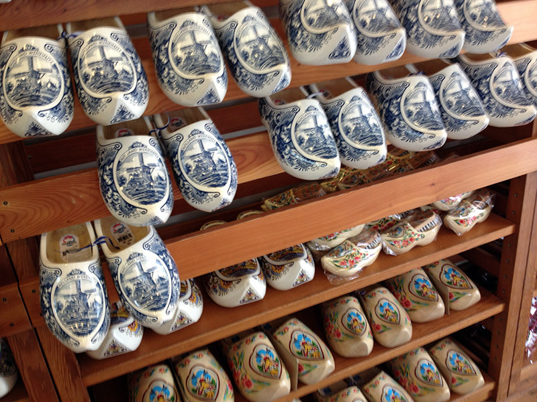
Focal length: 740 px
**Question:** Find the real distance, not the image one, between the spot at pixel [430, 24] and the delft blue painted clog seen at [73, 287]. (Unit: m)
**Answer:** 0.78 metres.

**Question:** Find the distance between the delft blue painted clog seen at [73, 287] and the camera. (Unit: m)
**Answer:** 1.26 metres.

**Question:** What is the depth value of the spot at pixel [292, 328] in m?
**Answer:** 1.84 metres.

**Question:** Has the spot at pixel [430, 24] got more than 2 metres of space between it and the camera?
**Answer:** No.

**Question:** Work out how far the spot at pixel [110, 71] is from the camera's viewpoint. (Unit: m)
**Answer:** 1.17 metres.

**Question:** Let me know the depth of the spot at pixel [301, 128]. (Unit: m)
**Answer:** 1.35 metres.

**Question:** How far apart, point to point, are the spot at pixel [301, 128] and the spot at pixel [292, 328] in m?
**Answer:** 0.66 metres.

